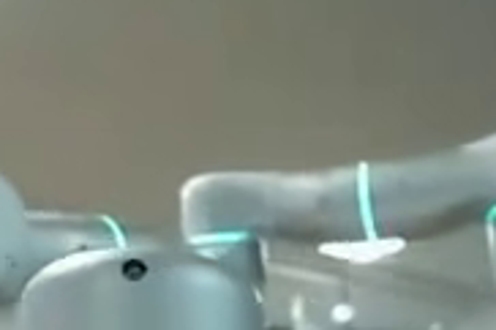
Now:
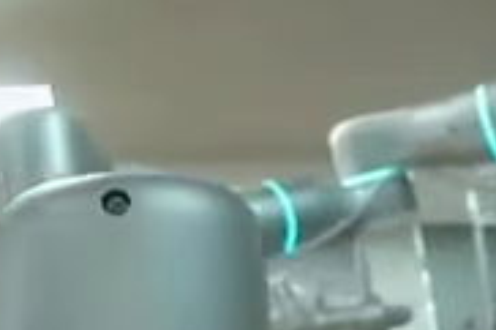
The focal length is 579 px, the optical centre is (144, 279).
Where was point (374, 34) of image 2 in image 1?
[238, 125]
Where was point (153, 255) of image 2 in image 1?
moved
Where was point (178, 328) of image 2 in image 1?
moved
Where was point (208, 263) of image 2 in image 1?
moved
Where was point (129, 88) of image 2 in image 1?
out of view
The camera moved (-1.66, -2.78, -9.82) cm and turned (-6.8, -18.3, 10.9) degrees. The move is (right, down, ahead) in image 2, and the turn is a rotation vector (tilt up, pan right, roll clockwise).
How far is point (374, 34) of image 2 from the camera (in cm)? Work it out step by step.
Match in image 1: (238, 125)
Lens distortion: too large to triangulate
Estimated depth: about 267.4 cm
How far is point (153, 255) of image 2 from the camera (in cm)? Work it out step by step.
Match in image 1: it moved, so can't triangulate
Estimated depth: about 8.5 cm
